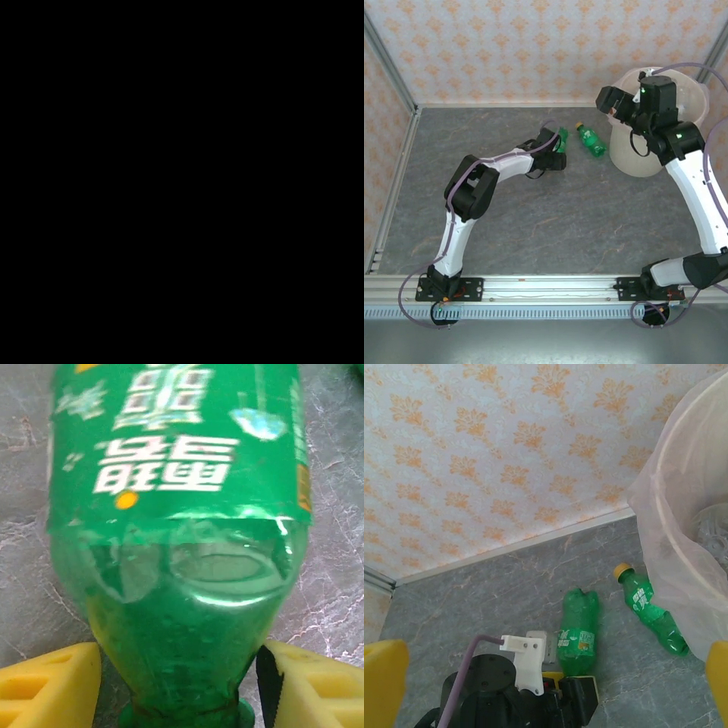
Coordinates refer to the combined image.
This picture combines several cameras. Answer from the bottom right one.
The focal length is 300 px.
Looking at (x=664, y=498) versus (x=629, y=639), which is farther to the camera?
(x=629, y=639)

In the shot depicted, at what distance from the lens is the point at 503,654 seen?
558 mm

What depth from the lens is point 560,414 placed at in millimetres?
452

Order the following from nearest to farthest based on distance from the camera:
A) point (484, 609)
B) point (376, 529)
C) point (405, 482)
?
point (405, 482), point (484, 609), point (376, 529)

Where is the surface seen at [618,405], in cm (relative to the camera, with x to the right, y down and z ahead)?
(10.8, -20.9, 43.5)

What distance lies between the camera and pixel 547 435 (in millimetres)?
483

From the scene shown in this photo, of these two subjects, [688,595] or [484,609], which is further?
[484,609]

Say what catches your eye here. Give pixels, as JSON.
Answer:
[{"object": "thin clear bag", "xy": [668, 562]}]

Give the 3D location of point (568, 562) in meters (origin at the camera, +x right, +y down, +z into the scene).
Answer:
(0.045, 0.034, 0.594)

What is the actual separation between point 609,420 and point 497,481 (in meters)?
0.234

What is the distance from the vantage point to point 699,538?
0.254 metres

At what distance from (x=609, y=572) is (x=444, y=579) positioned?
17.35 inches

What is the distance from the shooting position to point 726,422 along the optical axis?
0.258 m

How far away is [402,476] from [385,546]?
0.904ft

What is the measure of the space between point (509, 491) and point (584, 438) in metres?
0.186

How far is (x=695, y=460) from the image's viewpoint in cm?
26.2

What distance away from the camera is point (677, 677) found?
402 mm

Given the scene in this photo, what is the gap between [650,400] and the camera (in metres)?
0.425
